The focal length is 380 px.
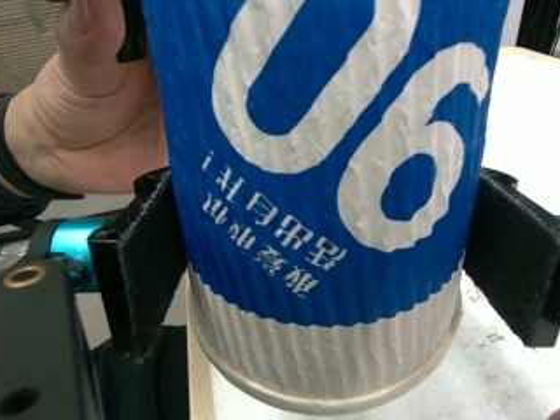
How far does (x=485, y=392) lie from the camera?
0.626ft

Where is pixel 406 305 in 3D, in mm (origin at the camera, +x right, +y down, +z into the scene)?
(26, 19, 76)

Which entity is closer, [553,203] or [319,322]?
[319,322]

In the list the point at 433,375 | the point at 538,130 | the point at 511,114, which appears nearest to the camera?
the point at 433,375

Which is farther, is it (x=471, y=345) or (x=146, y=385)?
(x=146, y=385)

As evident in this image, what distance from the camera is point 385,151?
0.060 m

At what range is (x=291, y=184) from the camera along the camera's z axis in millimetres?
63

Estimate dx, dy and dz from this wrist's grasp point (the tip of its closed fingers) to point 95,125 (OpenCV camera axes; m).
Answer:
(-0.094, -0.044, 0.059)

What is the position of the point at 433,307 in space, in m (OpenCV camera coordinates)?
(0.033, 0.021, 0.081)

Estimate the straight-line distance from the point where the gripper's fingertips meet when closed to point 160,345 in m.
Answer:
0.339

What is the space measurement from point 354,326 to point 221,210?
0.035m

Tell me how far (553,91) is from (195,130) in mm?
547

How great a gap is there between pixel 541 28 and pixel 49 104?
1.516m

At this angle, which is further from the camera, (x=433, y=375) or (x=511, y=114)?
(x=511, y=114)

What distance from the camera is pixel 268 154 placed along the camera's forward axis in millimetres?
61

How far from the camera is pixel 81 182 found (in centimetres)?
19.6

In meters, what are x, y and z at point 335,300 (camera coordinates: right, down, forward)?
(0.011, 0.017, 0.072)

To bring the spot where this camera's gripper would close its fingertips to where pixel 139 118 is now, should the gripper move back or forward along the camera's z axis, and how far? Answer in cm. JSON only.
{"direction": "forward", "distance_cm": 6.6}

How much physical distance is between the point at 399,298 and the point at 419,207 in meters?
0.020

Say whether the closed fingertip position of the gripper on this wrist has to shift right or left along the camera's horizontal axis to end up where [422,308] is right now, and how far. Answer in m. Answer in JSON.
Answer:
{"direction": "right", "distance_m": 0.018}

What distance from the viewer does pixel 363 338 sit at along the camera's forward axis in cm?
7.7

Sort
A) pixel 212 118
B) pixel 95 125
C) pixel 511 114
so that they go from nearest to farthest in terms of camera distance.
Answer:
pixel 212 118
pixel 95 125
pixel 511 114

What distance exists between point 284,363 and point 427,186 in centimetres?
4.7

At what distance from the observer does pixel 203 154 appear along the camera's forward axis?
67mm

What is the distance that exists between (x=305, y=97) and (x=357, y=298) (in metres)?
0.039

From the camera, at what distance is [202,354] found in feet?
0.778

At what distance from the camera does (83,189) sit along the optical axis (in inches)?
7.89
